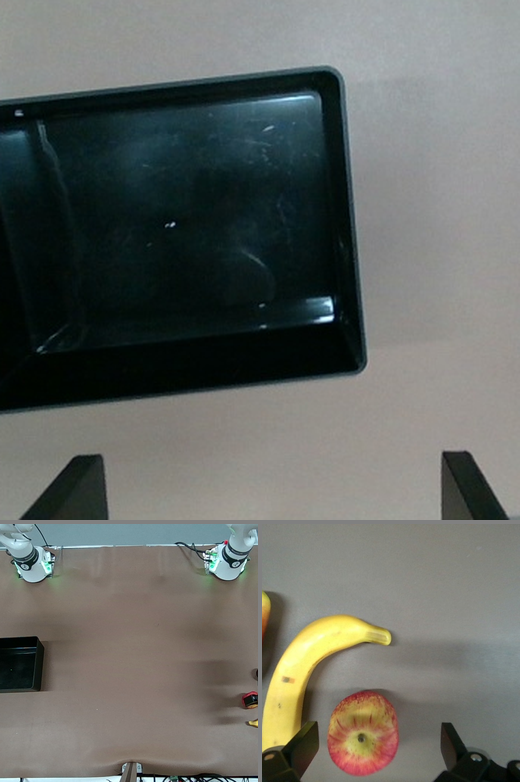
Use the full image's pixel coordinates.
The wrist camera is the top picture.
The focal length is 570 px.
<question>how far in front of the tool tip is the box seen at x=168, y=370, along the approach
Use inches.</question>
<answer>Close to 13.1 inches.</answer>
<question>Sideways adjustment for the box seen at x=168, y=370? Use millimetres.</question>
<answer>That's 112 millimetres to the left.</answer>
